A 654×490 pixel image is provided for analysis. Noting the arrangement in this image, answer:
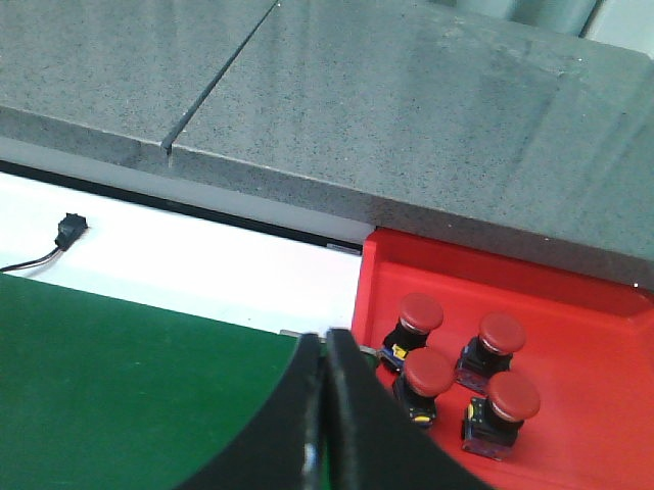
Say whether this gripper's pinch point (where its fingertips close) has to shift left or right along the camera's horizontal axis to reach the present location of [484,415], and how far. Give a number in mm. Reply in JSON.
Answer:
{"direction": "right", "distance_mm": 122}

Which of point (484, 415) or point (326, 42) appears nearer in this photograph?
point (484, 415)

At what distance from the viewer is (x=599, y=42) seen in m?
0.983

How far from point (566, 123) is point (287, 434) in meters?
0.716

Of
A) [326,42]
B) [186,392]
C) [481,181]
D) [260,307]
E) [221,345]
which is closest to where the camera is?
[186,392]

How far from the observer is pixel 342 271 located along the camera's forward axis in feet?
1.788

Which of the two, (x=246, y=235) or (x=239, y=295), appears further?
(x=246, y=235)

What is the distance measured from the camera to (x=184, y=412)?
1.085 feet

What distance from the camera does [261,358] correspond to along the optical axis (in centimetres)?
36.8

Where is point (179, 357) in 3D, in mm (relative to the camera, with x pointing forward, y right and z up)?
(358, -102, -88)

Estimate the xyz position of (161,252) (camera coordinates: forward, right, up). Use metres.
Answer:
(0.523, -0.168, -0.020)

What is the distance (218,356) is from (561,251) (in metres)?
0.349

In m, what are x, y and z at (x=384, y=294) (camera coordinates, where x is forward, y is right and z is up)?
(0.525, 0.064, -0.064)

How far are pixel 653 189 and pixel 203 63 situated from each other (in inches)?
21.99

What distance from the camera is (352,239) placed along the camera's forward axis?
1.838ft

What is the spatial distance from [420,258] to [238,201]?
20.8cm

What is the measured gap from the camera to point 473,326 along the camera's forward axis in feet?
1.688

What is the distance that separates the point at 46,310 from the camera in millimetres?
368

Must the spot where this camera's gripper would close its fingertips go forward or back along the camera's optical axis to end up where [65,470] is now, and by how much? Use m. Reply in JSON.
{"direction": "forward", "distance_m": 0.179}

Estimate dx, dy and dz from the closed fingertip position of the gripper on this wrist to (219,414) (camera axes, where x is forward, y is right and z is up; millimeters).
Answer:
(217, -72, -88)

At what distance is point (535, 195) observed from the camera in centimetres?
54.0

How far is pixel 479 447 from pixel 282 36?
0.593 meters

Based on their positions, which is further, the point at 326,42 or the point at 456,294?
the point at 326,42

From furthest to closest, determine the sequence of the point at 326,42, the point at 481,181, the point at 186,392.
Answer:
the point at 326,42 → the point at 481,181 → the point at 186,392

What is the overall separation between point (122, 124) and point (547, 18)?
869 mm

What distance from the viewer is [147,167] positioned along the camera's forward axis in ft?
1.702

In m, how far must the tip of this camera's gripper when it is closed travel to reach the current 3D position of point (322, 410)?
0.028
